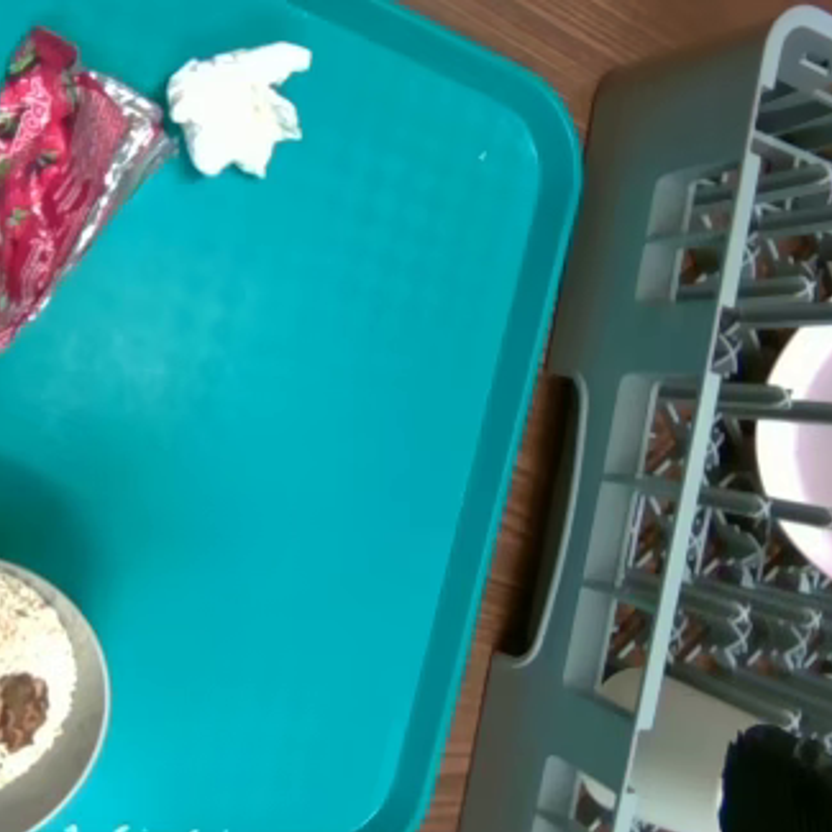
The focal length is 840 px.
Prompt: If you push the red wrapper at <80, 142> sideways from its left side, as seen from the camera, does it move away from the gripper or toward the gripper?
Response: Toward the gripper

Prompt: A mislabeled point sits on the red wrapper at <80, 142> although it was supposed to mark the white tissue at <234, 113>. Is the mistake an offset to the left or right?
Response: Left

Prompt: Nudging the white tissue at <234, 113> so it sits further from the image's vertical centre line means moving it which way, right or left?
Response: Left

